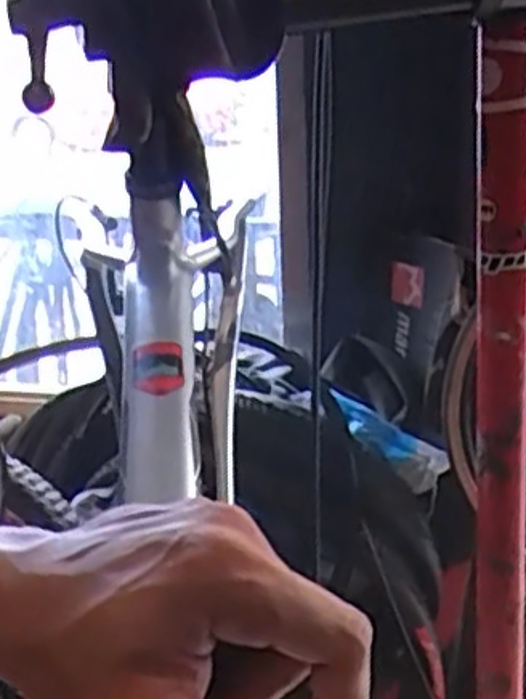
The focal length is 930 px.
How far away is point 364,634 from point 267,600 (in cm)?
3.7

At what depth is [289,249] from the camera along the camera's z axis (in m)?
1.773

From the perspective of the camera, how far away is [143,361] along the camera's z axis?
50.4 cm

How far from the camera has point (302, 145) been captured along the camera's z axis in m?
1.571

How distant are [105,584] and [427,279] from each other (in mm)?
1317

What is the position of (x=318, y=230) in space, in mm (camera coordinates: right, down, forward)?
(98, -213, 1661)

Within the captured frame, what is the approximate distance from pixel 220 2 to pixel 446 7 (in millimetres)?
163

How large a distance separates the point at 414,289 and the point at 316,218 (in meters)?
0.211

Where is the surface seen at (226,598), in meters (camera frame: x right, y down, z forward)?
(-0.011, 0.076, 0.290)

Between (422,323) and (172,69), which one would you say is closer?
(172,69)

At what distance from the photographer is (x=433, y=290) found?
1575mm

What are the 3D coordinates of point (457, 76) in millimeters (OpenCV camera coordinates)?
(227, -319, 1087)

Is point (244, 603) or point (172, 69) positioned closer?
point (244, 603)

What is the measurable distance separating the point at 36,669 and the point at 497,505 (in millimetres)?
533

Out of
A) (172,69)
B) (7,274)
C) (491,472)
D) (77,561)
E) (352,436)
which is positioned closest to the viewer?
(77,561)

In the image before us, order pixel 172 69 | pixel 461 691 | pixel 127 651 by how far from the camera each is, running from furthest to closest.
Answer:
pixel 461 691
pixel 172 69
pixel 127 651

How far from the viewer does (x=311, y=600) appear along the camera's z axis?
301mm

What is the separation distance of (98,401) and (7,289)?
66.9 cm

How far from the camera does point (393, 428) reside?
1.487 m

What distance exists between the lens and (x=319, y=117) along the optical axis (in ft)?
4.822

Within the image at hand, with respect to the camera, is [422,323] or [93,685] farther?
[422,323]

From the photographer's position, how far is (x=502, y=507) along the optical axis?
0.763 metres

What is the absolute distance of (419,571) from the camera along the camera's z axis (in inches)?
58.01
